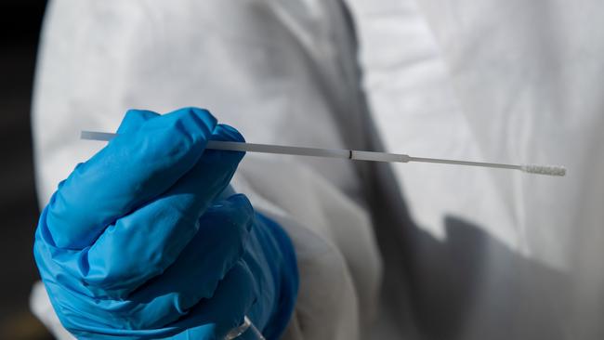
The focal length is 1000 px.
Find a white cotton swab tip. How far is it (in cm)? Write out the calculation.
Location: (544, 169)
Opposite edges: (520, 168), (565, 171)
Size in the image = sqrt((565 - 520)^2 + (171 - 168)^2) = 45 px
Physical size: about 1.4 cm
Distance from the camera = focal length * physical size / size in the image = 1000 * 1.4 / 45 = 31.1 cm
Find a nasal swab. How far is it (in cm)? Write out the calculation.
Location: (347, 153)
Opposite edges: (84, 135), (563, 172)
Size in the image = sqrt((563 - 84)^2 + (172 - 135)^2) = 480 px
Physical size: about 14.6 cm
Distance from the camera = focal length * physical size / size in the image = 1000 * 14.6 / 480 = 30.4 cm
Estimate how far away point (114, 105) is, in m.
0.404
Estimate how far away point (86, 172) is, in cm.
29.2
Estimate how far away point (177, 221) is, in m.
0.292
